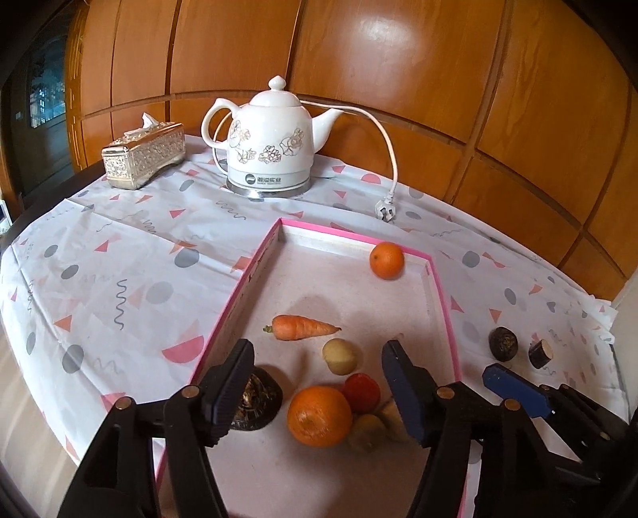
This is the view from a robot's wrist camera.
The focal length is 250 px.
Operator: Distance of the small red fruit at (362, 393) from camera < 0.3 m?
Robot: Yes.
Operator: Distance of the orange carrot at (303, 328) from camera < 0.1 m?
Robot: No.
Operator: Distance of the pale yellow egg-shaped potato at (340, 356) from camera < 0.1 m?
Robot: No.
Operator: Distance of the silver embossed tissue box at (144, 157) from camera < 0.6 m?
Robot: Yes.
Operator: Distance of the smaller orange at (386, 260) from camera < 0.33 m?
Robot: Yes.
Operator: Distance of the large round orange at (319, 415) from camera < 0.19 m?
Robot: Yes.
